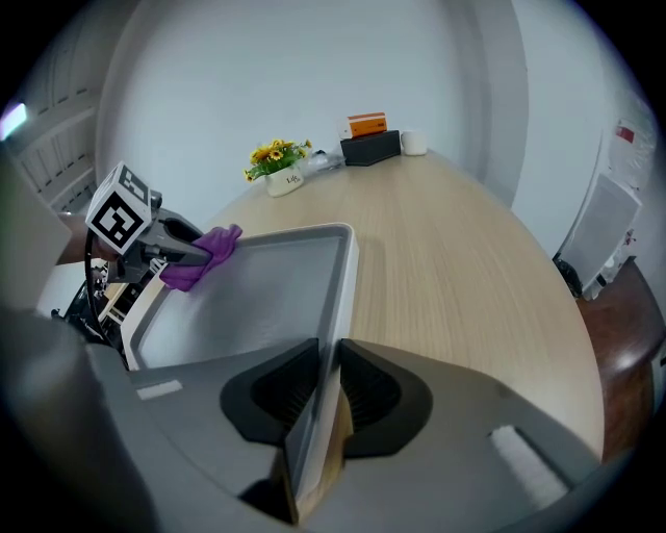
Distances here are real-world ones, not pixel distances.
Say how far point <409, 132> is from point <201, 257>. roughly 69.3cm
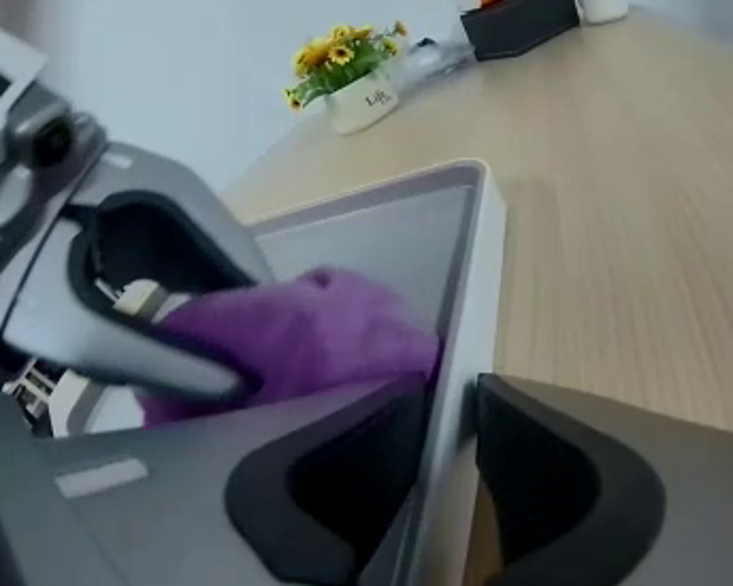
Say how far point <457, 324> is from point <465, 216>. roughly 8.5cm
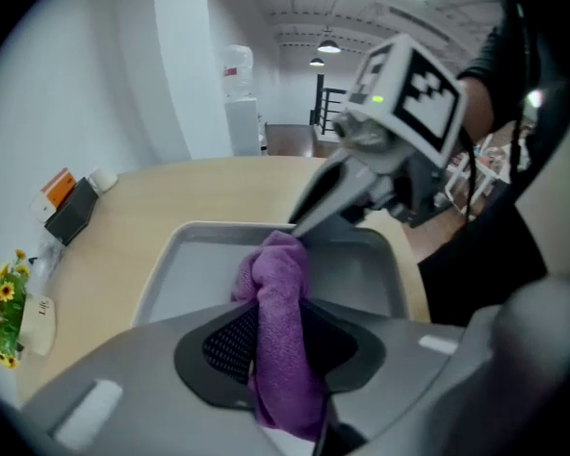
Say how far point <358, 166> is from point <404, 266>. roughly 15.7cm
